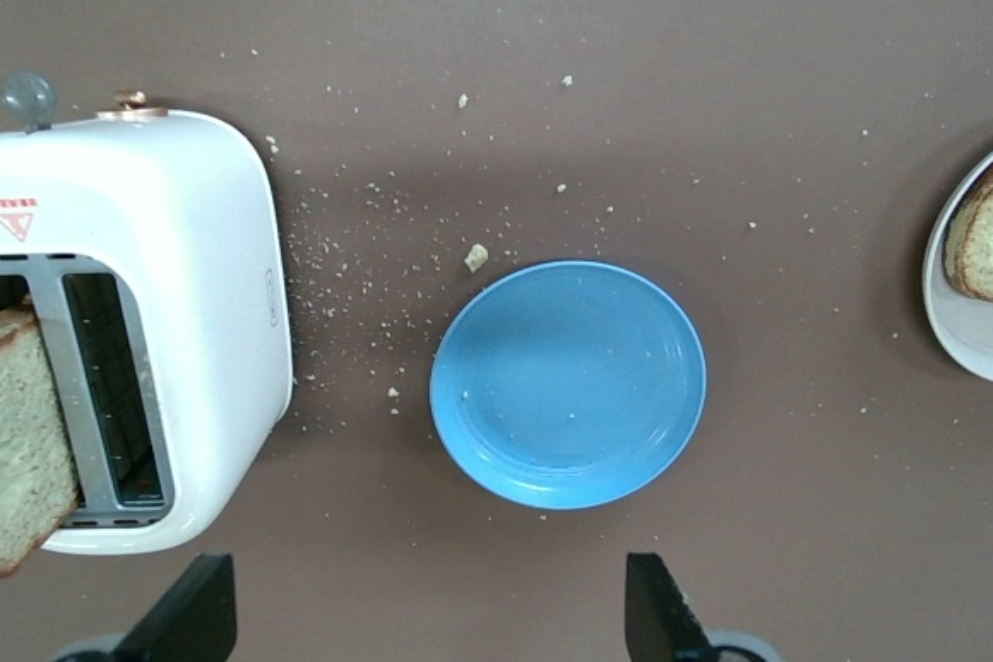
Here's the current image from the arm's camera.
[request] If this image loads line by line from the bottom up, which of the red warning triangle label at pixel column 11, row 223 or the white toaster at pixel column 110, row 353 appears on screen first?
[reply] the white toaster
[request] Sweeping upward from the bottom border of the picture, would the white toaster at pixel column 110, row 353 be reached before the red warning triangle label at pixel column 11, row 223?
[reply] yes
